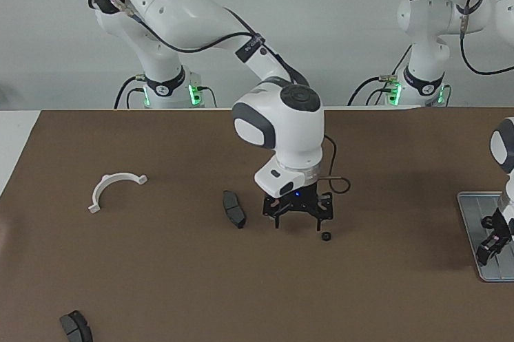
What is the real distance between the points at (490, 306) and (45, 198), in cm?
106.4
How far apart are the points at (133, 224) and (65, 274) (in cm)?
17.5
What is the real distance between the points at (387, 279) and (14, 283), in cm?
80.8
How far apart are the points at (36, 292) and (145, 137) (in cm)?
47.2
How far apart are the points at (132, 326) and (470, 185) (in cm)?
85.9
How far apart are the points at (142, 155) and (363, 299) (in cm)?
68.1
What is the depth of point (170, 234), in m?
0.991
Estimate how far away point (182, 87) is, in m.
1.322
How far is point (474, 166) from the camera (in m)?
1.125
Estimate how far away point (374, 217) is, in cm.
103.0
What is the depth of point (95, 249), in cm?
96.4
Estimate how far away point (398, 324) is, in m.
0.877
